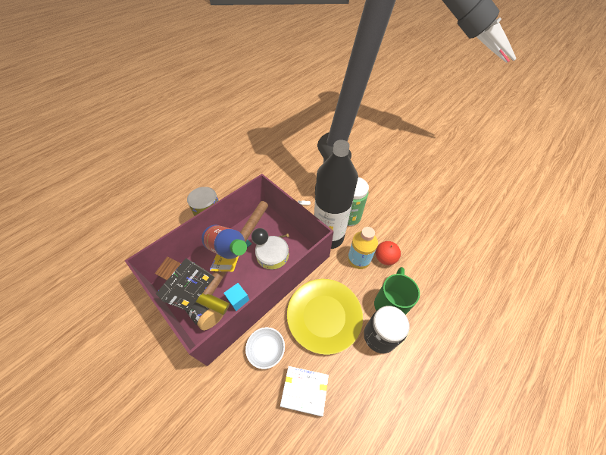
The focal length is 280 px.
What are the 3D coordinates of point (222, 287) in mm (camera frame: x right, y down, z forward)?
(-199, 147, 700)

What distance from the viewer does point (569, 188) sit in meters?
0.902

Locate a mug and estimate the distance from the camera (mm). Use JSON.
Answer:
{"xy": [398, 293], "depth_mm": 688}

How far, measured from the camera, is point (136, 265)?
63.5cm

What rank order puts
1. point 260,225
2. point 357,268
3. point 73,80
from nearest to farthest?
point 357,268 < point 260,225 < point 73,80

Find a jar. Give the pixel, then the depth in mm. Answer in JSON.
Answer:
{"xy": [386, 329], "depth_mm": 546}

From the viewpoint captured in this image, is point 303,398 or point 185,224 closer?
point 303,398

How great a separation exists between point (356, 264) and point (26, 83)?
1.608 meters

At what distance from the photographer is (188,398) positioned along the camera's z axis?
567 millimetres

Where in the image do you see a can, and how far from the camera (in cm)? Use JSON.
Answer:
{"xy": [273, 252], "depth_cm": 71.6}

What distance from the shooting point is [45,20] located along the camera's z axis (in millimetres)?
1627

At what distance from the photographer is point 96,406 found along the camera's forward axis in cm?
55.8

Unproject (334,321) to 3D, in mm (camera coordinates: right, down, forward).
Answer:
(72, 216, 652)

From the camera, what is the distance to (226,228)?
23.38 inches

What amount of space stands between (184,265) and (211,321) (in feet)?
0.492

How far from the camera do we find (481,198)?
2.873 ft

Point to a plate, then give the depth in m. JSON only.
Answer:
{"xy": [325, 316], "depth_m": 0.658}

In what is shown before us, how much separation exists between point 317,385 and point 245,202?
47.5 cm

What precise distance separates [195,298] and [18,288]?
0.489 meters

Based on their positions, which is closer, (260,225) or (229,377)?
(229,377)

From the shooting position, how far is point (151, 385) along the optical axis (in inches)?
22.80
